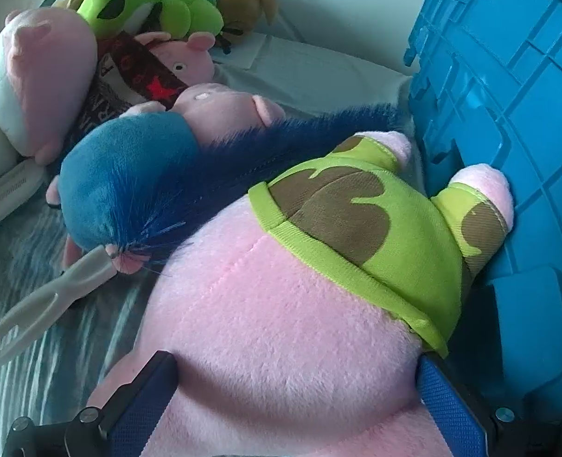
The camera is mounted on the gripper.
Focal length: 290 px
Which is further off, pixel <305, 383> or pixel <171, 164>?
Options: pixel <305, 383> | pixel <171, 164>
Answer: pixel <171, 164>
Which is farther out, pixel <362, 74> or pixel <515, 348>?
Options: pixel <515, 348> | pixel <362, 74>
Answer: pixel <362, 74>
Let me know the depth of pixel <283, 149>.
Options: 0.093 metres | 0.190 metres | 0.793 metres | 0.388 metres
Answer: 0.190 metres
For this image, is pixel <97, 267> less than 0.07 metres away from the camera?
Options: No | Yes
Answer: No
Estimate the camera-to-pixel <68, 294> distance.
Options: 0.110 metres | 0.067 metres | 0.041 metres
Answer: 0.110 metres
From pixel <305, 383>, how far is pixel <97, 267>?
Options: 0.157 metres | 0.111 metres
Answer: 0.111 metres
